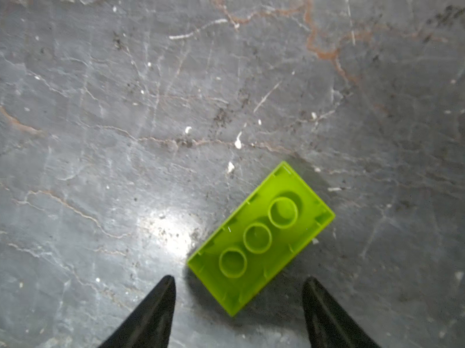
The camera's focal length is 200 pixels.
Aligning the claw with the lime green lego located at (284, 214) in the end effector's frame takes 2.1 cm right and 3.1 cm up.
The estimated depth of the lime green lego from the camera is 9.0 cm.
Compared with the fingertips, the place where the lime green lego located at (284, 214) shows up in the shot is higher.
